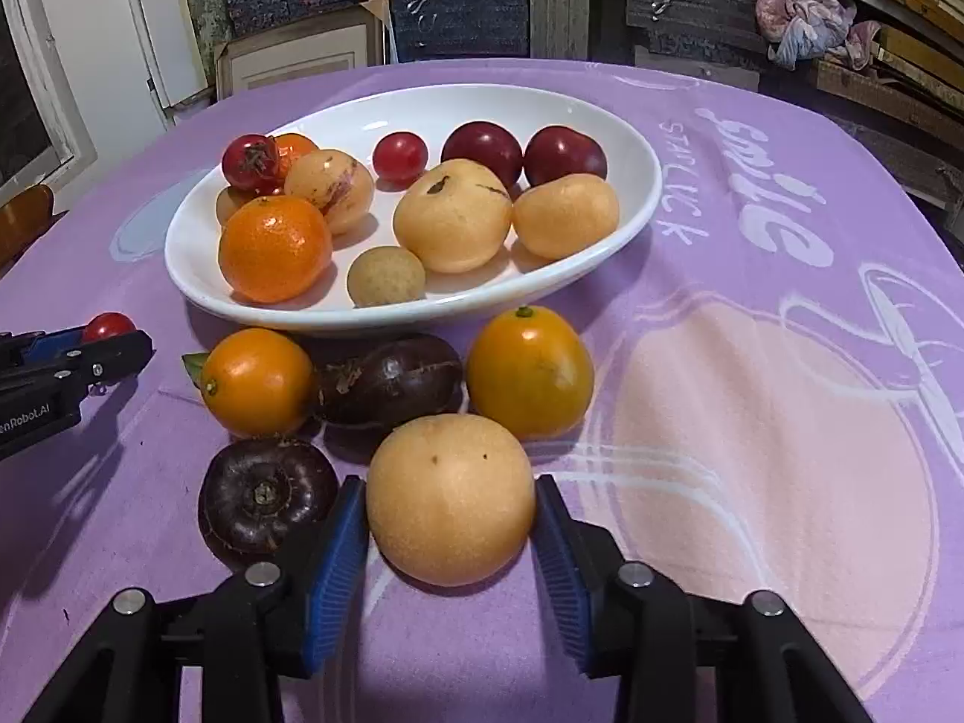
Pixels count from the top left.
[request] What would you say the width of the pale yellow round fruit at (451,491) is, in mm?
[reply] It's about 42 millimeters across.
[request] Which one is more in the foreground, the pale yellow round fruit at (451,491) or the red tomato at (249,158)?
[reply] Closer: the pale yellow round fruit
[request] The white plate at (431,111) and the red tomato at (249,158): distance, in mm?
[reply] roughly 153 millimeters
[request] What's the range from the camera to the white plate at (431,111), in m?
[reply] Estimated at 0.292 meters.
